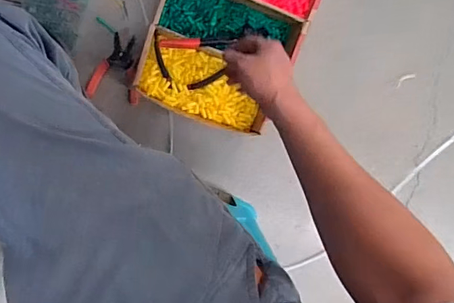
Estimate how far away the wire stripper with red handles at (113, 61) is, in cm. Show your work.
Edges: (120, 35), (87, 96)
Actual span ≈ 15.1 cm
Span in the image = √((120 − 87)² + (96 − 35)²) = 69 px
Focal length ≈ 430 px
Distance = focal length × actual span / span in the image = 430 × 15.1 / 69 = 94.1 cm
